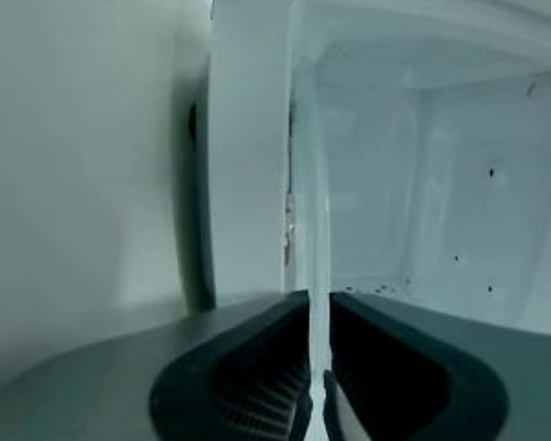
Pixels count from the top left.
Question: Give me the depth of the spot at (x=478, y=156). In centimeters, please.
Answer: Its depth is about 22.2 centimeters.

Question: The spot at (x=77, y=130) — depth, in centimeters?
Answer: The spot at (x=77, y=130) sits about 6.2 centimeters away.

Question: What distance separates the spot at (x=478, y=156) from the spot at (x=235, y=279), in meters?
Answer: Looks like 0.255 meters.

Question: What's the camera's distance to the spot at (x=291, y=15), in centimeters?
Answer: Estimated at 7.6 centimeters.

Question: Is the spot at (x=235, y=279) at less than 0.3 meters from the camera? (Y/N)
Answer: Y

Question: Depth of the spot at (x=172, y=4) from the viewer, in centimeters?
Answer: Estimated at 8.8 centimeters.

